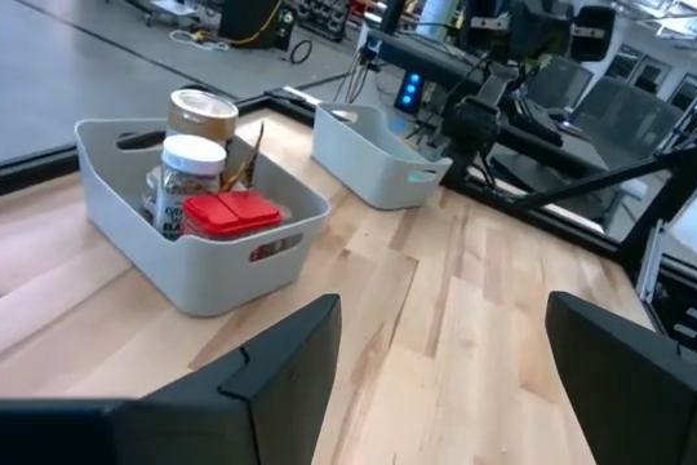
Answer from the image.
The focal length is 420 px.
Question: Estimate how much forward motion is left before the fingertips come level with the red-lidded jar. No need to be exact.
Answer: 198mm.

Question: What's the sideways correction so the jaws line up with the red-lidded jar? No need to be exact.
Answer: Left 144mm.

